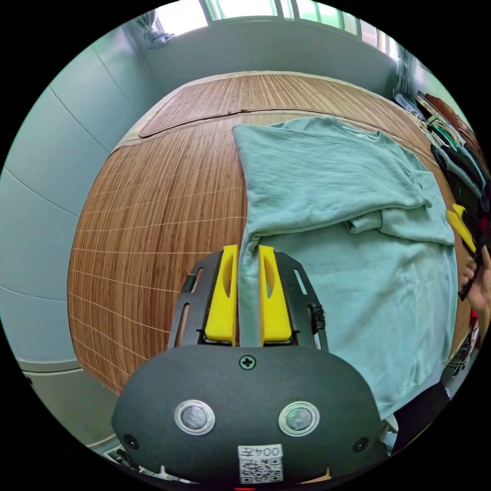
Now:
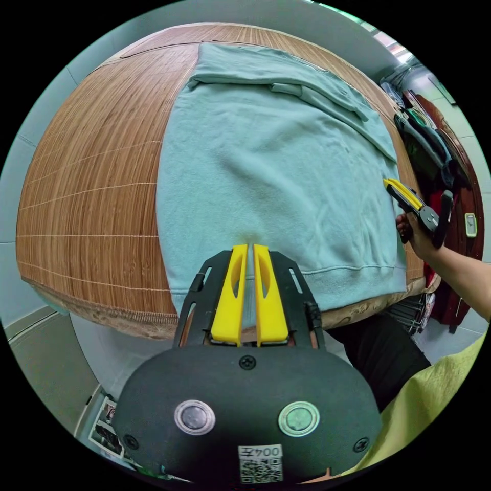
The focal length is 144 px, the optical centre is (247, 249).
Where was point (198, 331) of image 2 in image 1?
on the gripper
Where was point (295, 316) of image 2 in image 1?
on the gripper
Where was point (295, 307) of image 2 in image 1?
on the gripper
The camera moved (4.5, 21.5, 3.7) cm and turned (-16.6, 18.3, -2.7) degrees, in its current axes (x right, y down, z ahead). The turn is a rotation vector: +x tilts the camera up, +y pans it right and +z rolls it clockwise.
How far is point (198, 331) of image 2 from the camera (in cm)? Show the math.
Match in image 1: it moves with the camera, so can't triangulate
Depth by eye ~ 6.1 cm
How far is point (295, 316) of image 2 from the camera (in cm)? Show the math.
Match in image 1: it moves with the camera, so can't triangulate
Depth by eye ~ 6.8 cm
